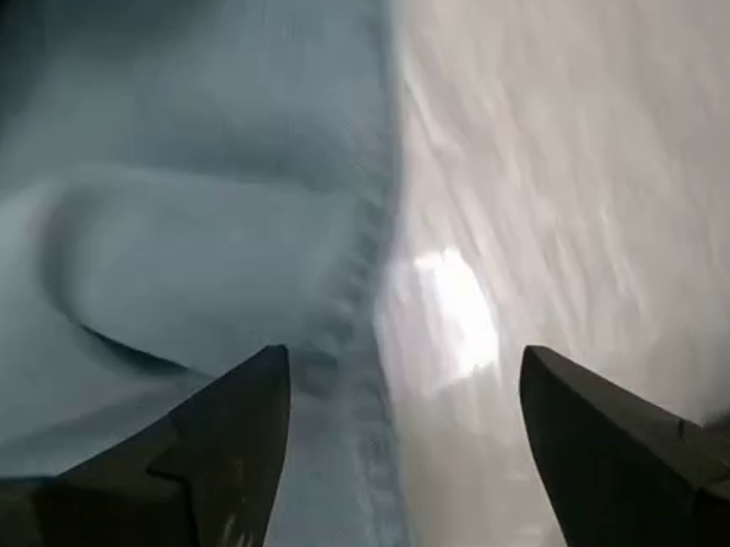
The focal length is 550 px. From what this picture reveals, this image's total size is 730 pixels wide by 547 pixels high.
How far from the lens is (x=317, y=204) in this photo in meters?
0.18

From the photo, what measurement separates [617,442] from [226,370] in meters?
0.12

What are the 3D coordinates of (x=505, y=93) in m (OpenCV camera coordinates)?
(0.051, -0.066, 0.202)

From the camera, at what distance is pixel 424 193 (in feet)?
0.63

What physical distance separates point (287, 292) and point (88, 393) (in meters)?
0.07

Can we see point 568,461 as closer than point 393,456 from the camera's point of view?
Yes

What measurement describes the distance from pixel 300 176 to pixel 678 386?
138 millimetres

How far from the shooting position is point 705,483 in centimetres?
6.2

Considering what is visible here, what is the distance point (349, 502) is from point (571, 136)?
0.14 meters

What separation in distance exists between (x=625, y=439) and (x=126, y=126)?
0.589 feet

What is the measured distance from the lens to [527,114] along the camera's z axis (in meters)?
0.20

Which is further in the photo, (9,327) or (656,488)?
(9,327)

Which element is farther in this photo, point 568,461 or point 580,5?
point 580,5

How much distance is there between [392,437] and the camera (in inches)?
6.62

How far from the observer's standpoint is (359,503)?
161 mm

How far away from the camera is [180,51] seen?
19.2 cm

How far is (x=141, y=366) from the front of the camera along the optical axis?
0.17 meters

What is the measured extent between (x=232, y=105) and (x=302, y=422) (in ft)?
0.36

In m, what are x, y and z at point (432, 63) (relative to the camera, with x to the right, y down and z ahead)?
(0.025, -0.078, 0.206)

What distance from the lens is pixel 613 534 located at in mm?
80

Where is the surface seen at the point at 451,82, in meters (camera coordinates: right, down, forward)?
(0.032, -0.071, 0.204)
